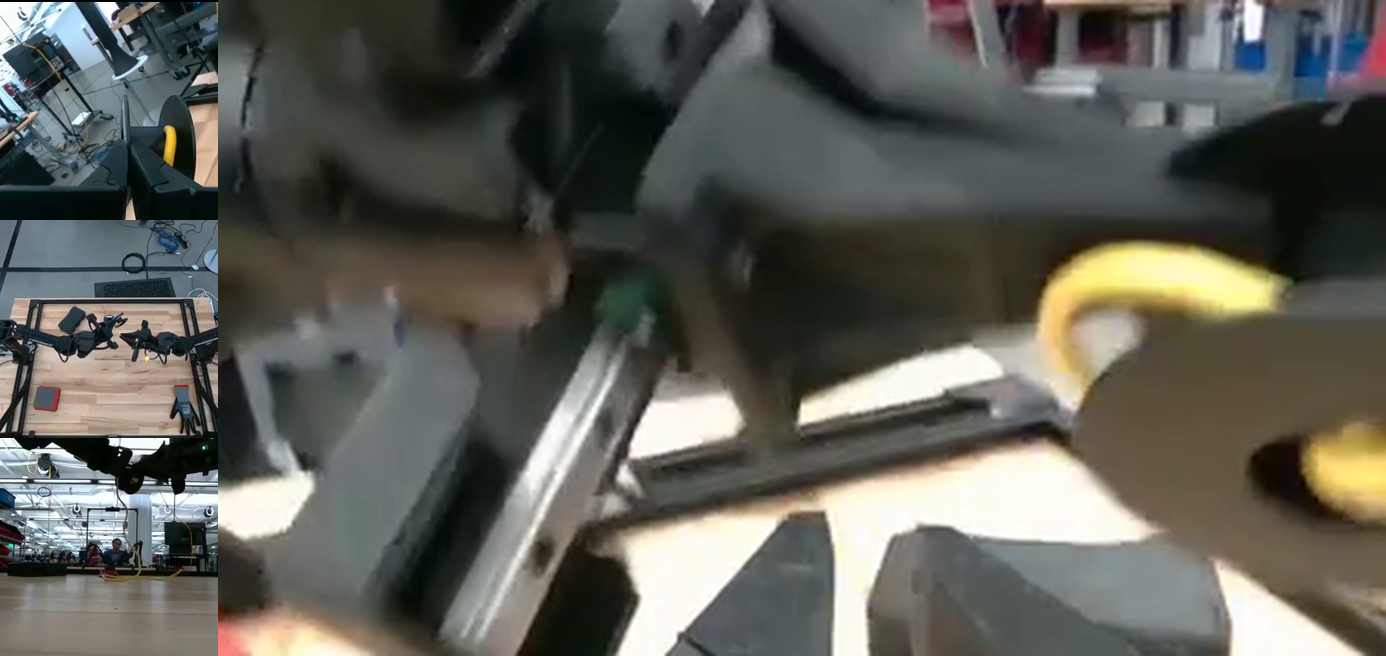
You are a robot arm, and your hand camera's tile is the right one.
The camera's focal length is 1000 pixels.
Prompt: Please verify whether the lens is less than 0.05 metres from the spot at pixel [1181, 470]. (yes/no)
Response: no

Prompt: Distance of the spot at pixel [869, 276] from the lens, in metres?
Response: roughly 0.144 metres

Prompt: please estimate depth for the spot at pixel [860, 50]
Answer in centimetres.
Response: roughly 14.9 centimetres

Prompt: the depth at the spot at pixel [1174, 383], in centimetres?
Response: roughly 12.2 centimetres

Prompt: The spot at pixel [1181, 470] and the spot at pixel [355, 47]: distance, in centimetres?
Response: roughly 12.9 centimetres

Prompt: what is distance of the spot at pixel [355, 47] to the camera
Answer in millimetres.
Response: roughly 144 millimetres

